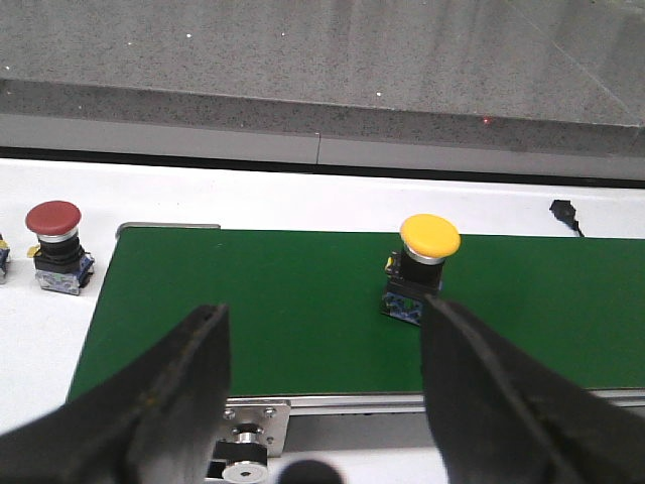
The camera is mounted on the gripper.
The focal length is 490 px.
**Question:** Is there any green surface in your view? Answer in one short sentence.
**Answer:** Yes, there is a dark green surface in view.

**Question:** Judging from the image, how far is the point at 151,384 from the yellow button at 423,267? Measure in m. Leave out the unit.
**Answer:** 0.273

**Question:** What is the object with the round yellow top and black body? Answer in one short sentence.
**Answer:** It looks like a push button.

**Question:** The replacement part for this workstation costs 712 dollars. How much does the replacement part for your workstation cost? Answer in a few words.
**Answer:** 712 dollars

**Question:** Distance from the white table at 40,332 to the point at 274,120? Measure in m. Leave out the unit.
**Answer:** 0.303

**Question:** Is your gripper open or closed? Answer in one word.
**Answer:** Open

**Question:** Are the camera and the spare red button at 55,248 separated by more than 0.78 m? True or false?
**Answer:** False.

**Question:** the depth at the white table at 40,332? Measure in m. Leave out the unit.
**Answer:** 0.395

